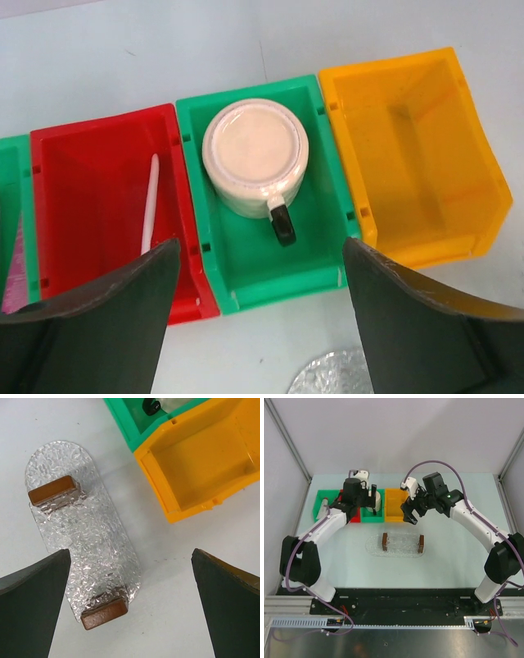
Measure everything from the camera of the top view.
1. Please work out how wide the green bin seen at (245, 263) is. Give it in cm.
12.1 cm.
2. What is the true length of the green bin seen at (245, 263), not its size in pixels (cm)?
18.3 cm.
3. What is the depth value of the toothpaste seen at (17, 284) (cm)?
27.5 cm.
